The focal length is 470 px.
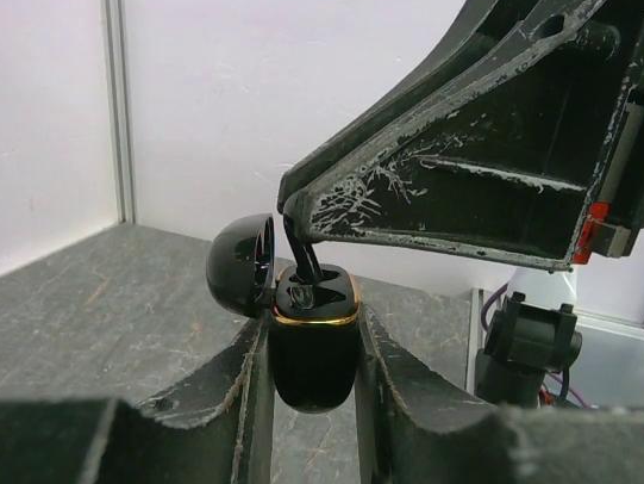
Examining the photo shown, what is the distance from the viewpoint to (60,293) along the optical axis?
0.687 metres

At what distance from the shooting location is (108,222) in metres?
0.968

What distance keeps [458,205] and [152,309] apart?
620mm

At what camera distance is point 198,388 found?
8.4 centimetres

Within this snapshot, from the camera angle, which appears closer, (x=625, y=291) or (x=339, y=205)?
(x=339, y=205)

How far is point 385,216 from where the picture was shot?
0.127 meters

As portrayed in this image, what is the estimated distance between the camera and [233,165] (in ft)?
2.942

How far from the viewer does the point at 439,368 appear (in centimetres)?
60.8

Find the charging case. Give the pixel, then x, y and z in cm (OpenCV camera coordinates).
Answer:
(314, 358), at (-0.2, 3.2, 12.8)

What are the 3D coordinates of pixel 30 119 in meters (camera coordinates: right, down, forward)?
(-0.471, -0.197, 0.753)

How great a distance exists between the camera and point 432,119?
121mm

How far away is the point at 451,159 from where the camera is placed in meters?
0.128

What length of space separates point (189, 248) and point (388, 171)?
2.636 ft

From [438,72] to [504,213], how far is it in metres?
0.047

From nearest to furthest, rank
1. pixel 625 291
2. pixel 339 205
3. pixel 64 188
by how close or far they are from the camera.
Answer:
pixel 339 205 → pixel 625 291 → pixel 64 188

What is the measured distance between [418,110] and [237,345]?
0.076 meters

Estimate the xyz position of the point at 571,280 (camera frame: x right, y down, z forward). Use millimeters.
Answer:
(250, 39, 462)
